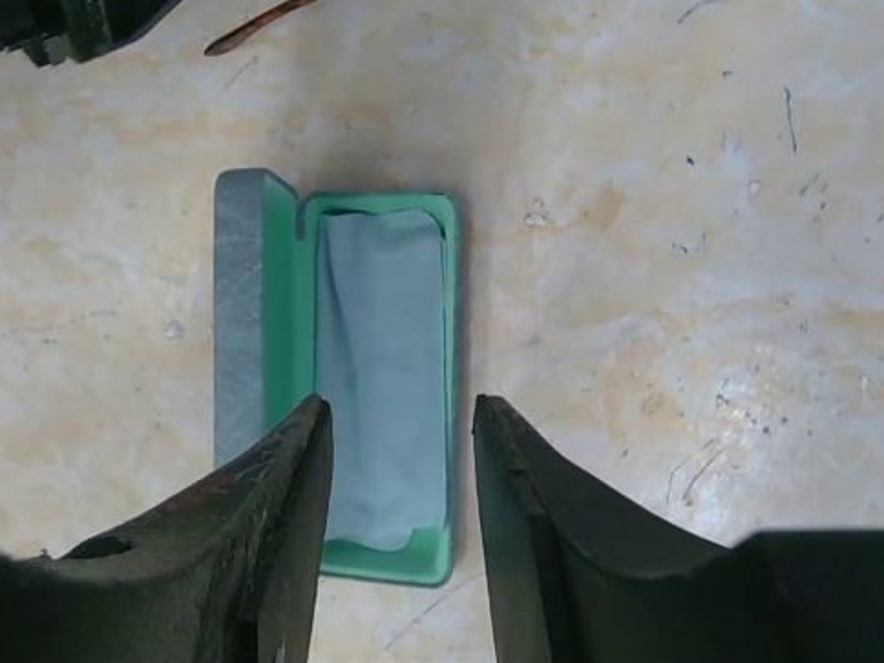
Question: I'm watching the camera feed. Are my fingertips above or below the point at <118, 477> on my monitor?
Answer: In the 2D image, the fingertips are above the point at <118, 477>.

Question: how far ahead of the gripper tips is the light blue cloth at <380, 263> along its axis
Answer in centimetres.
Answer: 12.6 centimetres along the approach axis.

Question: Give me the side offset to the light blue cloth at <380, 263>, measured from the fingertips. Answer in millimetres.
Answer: For the light blue cloth at <380, 263>: 14 millimetres to the left.

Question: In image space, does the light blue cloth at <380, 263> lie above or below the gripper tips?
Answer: The light blue cloth at <380, 263> appears above the gripper tips in the frame.

